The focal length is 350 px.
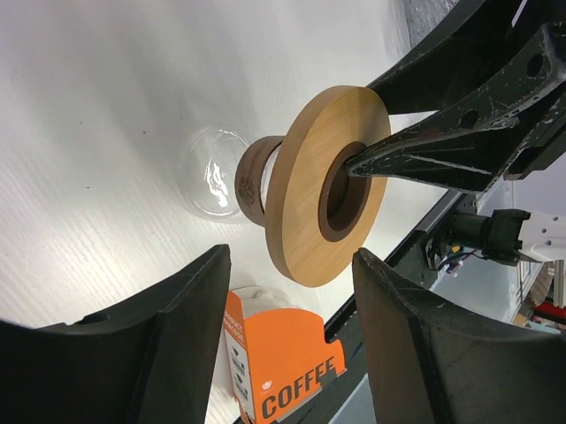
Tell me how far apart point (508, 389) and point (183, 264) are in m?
0.294

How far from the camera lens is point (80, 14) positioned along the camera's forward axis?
0.232m

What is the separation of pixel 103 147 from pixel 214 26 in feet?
0.457

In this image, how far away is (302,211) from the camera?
6.81 inches

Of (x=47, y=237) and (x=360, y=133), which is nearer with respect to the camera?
(x=360, y=133)

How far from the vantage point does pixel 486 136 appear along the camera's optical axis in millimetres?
169

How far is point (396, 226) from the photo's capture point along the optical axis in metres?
0.539

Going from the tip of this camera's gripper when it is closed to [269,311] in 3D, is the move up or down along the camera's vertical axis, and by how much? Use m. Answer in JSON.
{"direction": "down", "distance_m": 0.072}

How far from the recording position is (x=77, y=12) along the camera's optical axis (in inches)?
9.10

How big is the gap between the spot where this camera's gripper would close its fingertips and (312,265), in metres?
0.050

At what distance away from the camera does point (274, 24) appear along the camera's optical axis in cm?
33.4

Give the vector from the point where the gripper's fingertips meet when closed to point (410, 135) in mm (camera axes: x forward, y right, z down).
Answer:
(23, 61, -58)

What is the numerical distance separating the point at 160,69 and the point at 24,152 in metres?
0.114

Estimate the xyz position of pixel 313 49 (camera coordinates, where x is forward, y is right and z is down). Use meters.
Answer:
(0.371, 0.028, -0.177)

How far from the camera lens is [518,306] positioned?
3.586ft

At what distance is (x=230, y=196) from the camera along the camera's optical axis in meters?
0.334

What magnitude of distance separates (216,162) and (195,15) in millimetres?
123

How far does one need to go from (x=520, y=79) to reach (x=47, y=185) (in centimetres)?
27.6

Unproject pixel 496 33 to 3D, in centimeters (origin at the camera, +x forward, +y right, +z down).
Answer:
(16.5, 10.1, -8.7)

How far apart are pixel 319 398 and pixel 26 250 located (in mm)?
401

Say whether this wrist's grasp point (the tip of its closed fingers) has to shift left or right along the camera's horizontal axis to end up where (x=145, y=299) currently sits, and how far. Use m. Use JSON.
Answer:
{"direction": "left", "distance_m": 0.037}

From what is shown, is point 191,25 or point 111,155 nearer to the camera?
point 111,155

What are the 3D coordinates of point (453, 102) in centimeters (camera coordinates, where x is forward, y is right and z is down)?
(20.8, 10.1, -6.7)

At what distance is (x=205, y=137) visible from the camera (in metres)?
0.306

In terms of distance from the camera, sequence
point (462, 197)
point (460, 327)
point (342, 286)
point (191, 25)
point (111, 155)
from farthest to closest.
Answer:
point (462, 197) > point (342, 286) > point (191, 25) > point (111, 155) > point (460, 327)

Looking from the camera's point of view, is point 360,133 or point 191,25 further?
point 191,25

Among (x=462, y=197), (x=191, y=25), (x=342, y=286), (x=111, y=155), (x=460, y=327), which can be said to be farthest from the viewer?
(x=462, y=197)
